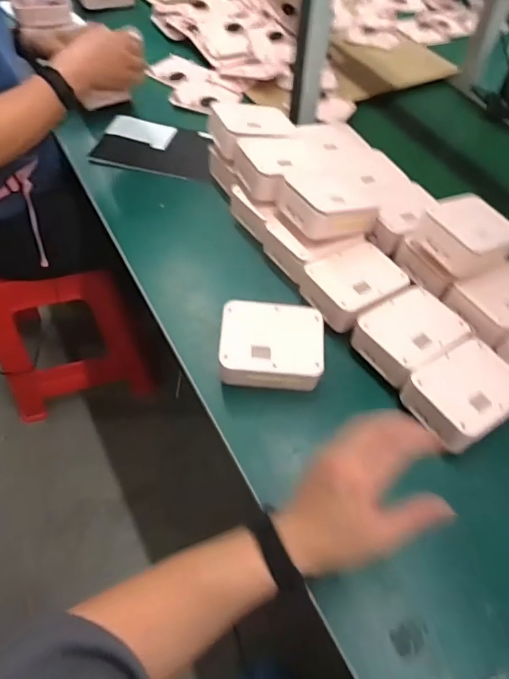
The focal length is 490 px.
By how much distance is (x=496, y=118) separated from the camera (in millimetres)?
1026

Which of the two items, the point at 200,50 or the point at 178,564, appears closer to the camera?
the point at 178,564

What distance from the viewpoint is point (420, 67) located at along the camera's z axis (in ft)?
3.595

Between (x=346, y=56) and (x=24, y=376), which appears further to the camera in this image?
(x=24, y=376)

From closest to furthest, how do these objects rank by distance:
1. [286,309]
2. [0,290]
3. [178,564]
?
[178,564]
[286,309]
[0,290]

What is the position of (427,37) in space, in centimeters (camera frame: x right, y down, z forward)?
(43.2, -75.2, 122.3)

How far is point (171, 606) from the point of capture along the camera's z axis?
1.292 ft

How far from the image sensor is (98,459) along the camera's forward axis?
1302mm

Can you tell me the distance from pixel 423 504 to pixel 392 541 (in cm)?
3.9

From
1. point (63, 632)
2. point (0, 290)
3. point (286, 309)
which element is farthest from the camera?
point (0, 290)

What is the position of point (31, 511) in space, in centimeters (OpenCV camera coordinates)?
(-54.3, 42.1, 122.3)

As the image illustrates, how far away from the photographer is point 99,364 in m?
1.331

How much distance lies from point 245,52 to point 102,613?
1093 mm

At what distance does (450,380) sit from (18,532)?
108.4cm

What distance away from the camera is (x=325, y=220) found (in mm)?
658

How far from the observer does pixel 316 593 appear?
1.608 ft

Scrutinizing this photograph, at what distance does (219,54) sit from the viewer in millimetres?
1062

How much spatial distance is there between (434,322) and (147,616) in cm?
46.3

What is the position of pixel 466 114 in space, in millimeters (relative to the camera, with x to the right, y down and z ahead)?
(463, -490, 1065)

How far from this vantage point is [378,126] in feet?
3.537

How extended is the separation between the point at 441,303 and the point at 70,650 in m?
0.553

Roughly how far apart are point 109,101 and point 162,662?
0.941 meters

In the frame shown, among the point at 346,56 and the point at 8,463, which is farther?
the point at 8,463
